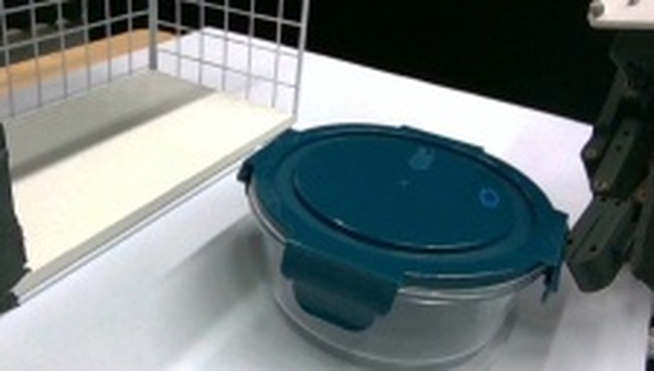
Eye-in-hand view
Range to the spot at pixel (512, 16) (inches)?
Its depth is about 46 inches.
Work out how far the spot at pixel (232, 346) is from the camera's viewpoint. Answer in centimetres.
Around 30 centimetres.
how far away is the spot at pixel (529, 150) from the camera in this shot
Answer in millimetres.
The camera is 550 millimetres from the spot at pixel (529, 150).
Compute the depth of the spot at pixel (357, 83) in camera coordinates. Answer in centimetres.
Maybe 65 centimetres.
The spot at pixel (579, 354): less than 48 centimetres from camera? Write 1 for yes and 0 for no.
1
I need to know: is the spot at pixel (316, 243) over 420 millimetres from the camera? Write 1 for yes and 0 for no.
0
